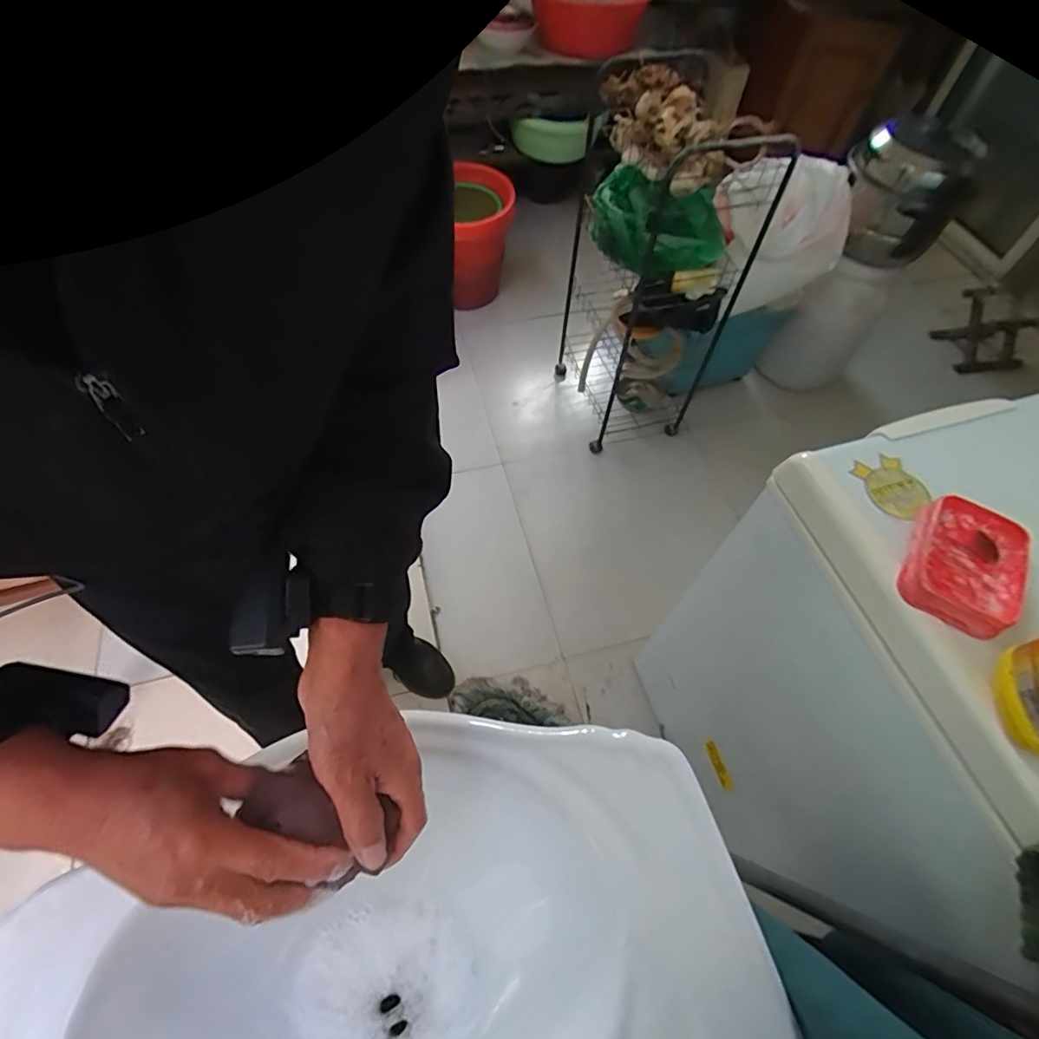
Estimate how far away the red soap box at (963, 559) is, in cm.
50.0
